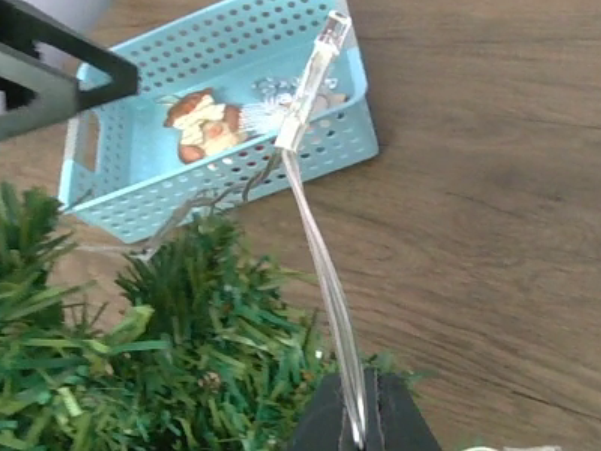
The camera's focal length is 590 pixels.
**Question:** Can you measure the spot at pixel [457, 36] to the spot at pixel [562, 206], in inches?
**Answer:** 8.9in

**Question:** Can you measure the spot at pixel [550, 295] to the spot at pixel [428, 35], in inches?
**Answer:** 12.2in

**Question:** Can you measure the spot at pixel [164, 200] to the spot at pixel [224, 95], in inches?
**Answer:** 6.7in

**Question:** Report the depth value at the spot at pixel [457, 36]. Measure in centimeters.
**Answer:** 57.6cm

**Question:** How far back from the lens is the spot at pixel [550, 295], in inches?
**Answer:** 16.3in

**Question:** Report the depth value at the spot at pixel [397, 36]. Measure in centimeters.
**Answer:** 60.8cm

